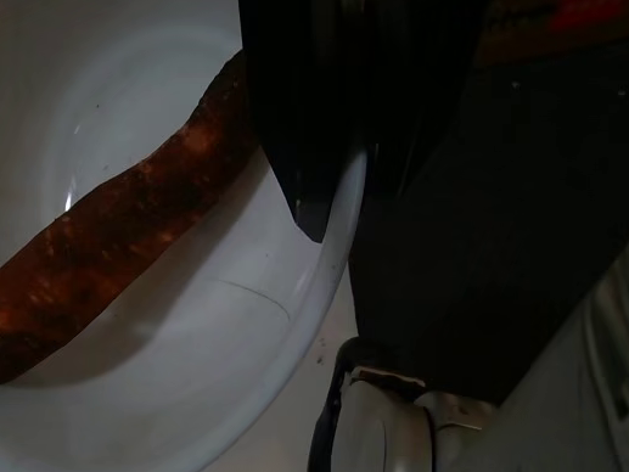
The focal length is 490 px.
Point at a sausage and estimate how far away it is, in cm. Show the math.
Position in the image: (55, 286)
Edge pixels: (80, 199), (144, 270)
Size in the image = √((144 − 80)² + (270 − 199)²) = 96 px
Physical size ≈ 2.5 cm
Distance = focal length × physical size / size in the image = 490 × 2.5 / 96 = 12.8 cm
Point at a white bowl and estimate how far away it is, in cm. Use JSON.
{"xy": [44, 90], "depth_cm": 15.3}
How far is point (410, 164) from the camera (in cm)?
7.5
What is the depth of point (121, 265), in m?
0.13
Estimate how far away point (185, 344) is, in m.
0.14
